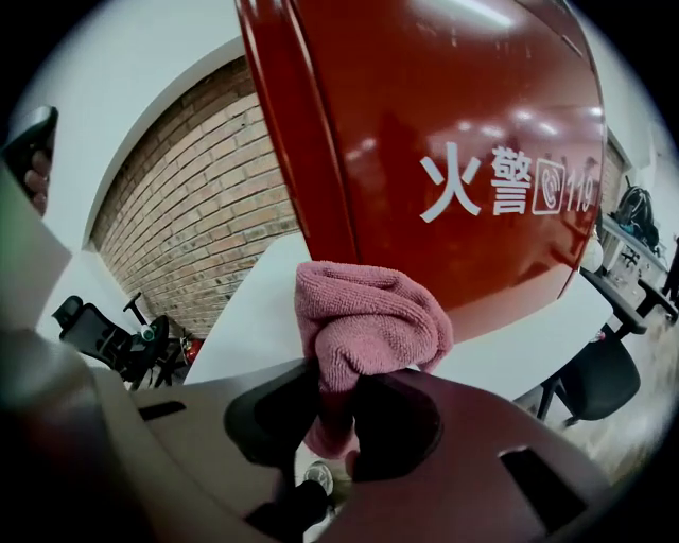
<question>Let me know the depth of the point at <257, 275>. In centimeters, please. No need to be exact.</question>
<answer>I'd say 42 centimeters.</answer>
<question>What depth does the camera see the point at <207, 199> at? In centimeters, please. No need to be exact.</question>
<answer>51 centimeters, roughly.</answer>
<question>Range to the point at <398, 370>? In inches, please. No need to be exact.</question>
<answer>It's roughly 3 inches from the lens.</answer>
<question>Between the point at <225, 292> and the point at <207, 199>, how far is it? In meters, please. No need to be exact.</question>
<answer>I'd say 0.51 meters.</answer>
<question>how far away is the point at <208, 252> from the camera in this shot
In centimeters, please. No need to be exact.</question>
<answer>65 centimeters, roughly.</answer>
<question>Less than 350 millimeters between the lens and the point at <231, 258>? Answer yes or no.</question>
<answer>No.</answer>
